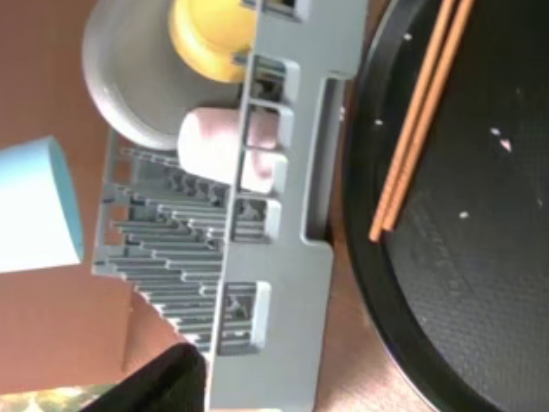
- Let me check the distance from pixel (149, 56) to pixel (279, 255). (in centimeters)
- roughly 24.2 centimeters
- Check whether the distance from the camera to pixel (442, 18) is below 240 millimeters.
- No.
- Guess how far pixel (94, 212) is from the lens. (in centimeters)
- Roughly 96.1 centimeters.
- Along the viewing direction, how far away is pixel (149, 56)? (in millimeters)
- 575 millimeters, roughly.
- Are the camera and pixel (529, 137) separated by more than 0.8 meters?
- No.
